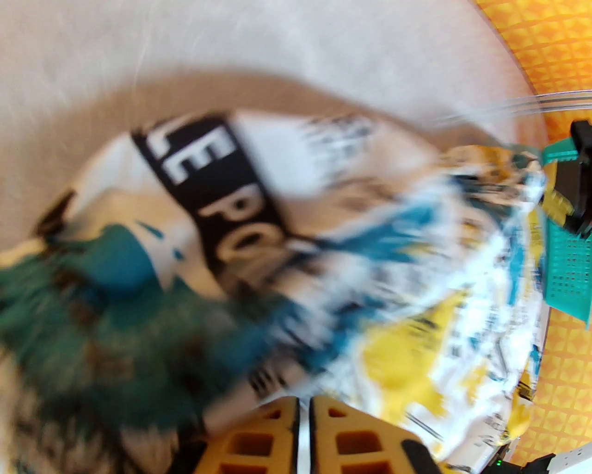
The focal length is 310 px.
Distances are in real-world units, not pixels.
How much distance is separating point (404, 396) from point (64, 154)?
154mm

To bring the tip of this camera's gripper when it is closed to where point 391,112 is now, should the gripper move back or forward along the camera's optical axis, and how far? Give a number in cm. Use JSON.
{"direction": "forward", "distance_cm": 4.7}

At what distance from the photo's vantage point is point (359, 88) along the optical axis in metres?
0.13

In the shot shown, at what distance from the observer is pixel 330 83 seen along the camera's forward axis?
0.12 meters

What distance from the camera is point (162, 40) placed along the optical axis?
0.251 feet

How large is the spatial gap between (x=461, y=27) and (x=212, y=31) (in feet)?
0.88

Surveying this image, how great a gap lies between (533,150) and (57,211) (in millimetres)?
531

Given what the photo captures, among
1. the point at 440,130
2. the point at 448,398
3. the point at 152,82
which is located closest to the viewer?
the point at 152,82

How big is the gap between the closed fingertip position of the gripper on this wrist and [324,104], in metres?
0.11

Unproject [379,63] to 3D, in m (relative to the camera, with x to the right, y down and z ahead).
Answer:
(0.043, -0.094, 0.134)

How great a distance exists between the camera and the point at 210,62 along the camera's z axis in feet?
0.29

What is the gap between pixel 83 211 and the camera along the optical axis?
2.60 inches

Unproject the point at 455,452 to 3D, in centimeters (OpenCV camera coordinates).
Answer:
(11.6, 14.9, 16.0)

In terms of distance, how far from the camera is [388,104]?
0.14 meters

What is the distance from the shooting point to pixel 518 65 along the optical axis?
13.56 inches

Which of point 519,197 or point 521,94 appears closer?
point 519,197

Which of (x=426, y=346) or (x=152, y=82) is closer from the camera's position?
(x=152, y=82)

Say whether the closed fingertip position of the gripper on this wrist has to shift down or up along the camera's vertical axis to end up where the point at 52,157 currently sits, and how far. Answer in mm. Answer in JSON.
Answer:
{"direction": "up", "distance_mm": 71}

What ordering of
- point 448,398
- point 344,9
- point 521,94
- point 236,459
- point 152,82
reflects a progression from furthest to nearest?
point 521,94 → point 448,398 → point 344,9 → point 152,82 → point 236,459

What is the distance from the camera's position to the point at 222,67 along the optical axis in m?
0.09

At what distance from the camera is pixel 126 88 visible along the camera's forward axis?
0.239 feet

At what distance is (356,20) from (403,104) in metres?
0.05

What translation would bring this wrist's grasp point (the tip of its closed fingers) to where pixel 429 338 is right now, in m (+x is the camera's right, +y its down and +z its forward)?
(0.065, -0.005, 0.033)

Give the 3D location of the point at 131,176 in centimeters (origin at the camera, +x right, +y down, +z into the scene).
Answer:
(-4.3, -1.8, 7.1)

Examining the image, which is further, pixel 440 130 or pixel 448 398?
pixel 440 130

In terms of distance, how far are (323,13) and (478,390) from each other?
0.802 ft

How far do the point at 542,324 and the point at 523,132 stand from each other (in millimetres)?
344
